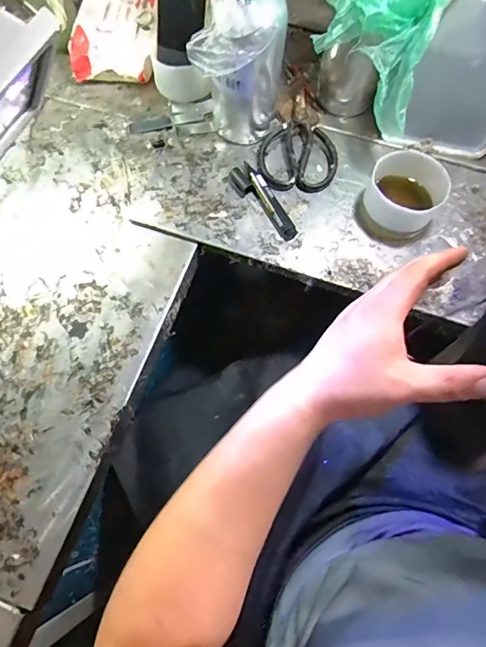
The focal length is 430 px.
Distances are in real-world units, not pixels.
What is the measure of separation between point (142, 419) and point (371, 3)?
0.608m

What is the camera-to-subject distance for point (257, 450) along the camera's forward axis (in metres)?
0.291

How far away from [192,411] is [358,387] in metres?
0.422

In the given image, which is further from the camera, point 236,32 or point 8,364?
point 8,364

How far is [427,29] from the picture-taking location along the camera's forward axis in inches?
18.26

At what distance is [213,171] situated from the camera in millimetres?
582

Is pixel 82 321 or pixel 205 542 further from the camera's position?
pixel 82 321

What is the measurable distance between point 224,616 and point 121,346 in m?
0.296

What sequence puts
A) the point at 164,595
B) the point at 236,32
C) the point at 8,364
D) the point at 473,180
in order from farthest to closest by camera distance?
the point at 473,180, the point at 8,364, the point at 236,32, the point at 164,595

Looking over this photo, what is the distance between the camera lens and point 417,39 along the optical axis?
0.473 metres

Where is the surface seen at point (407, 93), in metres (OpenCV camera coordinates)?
(0.184, -0.257, 0.477)

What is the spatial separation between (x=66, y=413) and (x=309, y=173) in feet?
1.415

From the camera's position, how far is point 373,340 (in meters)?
0.285

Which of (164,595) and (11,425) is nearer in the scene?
(164,595)

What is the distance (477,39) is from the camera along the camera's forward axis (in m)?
0.504

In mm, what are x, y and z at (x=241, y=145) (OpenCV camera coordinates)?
(-2, -252, 604)

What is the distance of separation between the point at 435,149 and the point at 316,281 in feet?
0.910

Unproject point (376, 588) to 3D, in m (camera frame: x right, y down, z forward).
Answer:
(0.112, 0.221, 0.358)

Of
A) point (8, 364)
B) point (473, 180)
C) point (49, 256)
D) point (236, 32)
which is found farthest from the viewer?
point (473, 180)

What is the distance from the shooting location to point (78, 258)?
1.754ft

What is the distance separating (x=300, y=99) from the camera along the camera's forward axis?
2.002 ft

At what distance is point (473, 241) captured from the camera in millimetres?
554

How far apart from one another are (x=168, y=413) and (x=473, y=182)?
0.558 m
